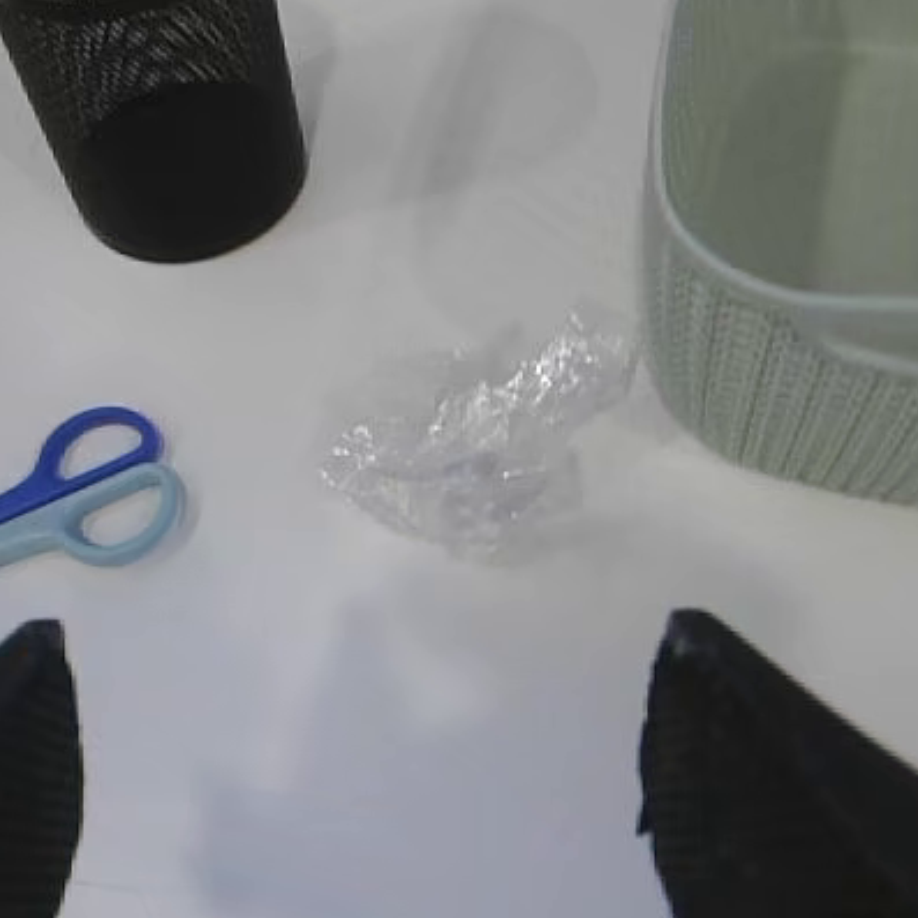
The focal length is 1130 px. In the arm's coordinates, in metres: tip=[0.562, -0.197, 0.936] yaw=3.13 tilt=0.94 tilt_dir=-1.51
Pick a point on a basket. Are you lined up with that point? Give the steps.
Basket: pixel (872, 204)
Spot straight below the gripper: (409, 859)
Error right in the picture ≈ 0.147 m
Error up in the picture ≈ 0.185 m
Picture right, in the arm's axes = (cos(yaw), sin(yaw)) = (cos(3.13), sin(3.13)) = (-1.000, 0.012)
Picture up, in the arm's axes = (-sin(yaw), cos(yaw)) = (-0.012, -1.000)
Move = error right × picture right + error up × picture up = 0.147 × (-1.000, 0.012) + 0.185 × (-0.012, -1.000) = (-0.149, -0.183) m
New position = tip + move = (0.562, -0.197) + (-0.149, -0.183) = (0.413, -0.380) m
Length of the move = √((-0.149)² + (-0.183)²) = 0.236 m
Lined up (within 0.02 m)? 0.236 ≥ 0.02, so no
